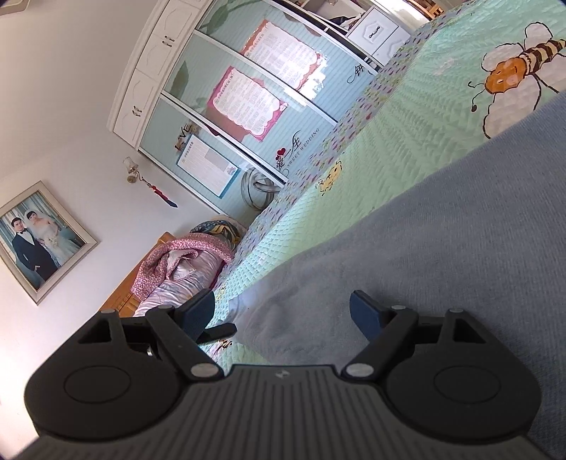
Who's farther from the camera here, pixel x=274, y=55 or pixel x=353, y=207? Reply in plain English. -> Comparing pixel x=353, y=207 and pixel x=274, y=55, the more distant object is pixel x=274, y=55.
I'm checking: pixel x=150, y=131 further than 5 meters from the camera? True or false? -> false
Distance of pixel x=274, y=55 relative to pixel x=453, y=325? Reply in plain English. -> The real-world distance between pixel x=453, y=325 and pixel x=274, y=55 is approximately 2.29 meters.
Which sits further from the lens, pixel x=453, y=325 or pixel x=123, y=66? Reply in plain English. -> Between pixel x=123, y=66 and pixel x=453, y=325, the greater distance from the camera belongs to pixel x=123, y=66.
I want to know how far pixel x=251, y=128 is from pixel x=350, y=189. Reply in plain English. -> The distance from pixel x=251, y=128 to pixel x=350, y=189 is 2.03 meters.
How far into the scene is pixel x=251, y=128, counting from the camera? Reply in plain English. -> The depth of pixel x=251, y=128 is 2.21 meters.
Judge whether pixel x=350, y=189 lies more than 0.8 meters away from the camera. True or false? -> false
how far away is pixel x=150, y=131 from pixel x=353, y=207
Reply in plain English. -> Measured in 3D, the distance from pixel x=353, y=207 to pixel x=150, y=131 is 2.75 meters.
